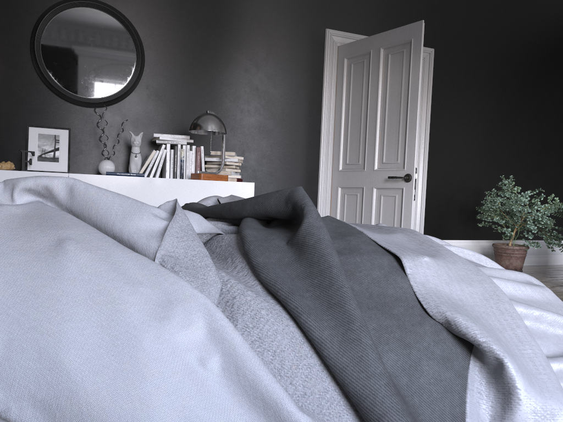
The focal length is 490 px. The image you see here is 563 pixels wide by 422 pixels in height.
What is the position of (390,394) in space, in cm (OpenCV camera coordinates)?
(17, 27, 75)

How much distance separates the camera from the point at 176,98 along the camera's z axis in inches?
179

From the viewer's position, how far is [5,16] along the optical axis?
13.1 feet

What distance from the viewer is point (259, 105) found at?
191 inches

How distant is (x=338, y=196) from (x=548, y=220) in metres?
2.26

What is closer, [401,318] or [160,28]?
[401,318]

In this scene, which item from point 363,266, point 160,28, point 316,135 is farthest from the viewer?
point 316,135

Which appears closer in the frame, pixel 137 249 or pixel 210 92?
pixel 137 249

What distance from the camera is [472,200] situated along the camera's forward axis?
597 cm

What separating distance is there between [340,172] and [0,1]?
3.38m

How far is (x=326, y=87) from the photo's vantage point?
5093mm

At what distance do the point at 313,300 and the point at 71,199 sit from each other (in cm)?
58

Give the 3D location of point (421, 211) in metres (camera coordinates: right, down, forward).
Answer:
(1.63, -0.10, 5.66)

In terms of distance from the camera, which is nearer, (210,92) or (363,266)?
(363,266)

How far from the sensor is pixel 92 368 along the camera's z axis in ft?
2.31

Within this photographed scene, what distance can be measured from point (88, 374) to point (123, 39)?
13.8ft

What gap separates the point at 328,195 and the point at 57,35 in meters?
2.93

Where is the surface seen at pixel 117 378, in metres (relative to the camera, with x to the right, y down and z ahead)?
(-0.24, 0.23, 0.70)

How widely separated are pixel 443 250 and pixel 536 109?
6.09m

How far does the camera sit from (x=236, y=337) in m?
0.77

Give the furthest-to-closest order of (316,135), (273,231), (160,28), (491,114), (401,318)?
(491,114) > (316,135) > (160,28) > (273,231) > (401,318)

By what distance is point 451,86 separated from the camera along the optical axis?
573 cm

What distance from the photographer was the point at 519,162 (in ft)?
20.4
